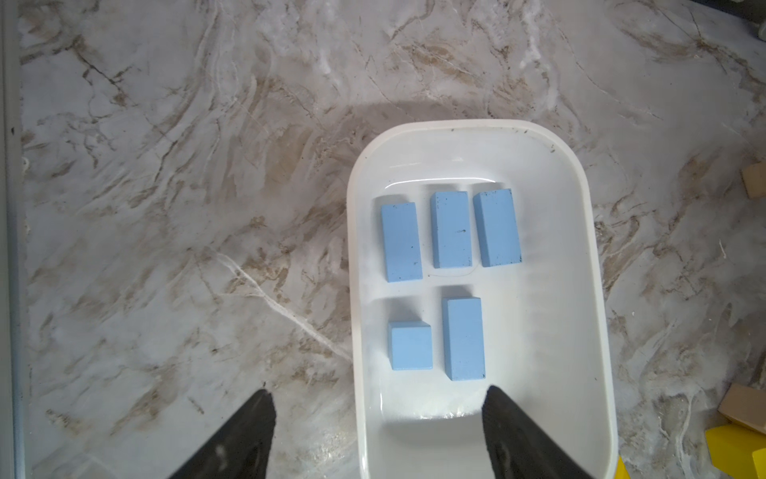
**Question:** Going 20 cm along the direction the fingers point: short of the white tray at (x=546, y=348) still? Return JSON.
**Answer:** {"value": false}

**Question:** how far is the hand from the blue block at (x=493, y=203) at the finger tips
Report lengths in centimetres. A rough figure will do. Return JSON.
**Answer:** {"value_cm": 18}

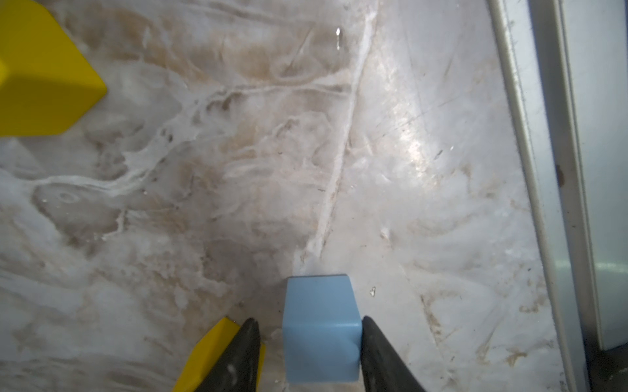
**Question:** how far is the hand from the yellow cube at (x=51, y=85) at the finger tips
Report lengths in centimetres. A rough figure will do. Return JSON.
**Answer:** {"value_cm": 12}

